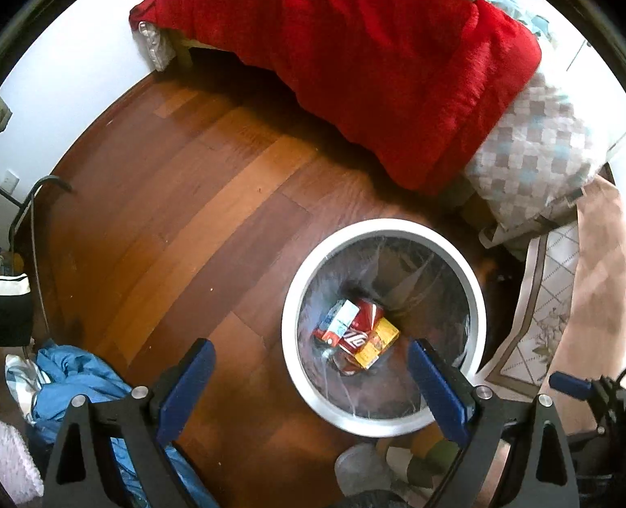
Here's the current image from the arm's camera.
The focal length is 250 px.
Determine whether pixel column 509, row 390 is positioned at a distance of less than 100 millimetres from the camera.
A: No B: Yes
A

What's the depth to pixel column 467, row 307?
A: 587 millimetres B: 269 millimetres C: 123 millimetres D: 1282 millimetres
B

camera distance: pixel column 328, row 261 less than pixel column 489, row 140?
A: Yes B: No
A

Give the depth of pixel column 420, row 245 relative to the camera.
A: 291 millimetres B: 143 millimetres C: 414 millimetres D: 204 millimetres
A

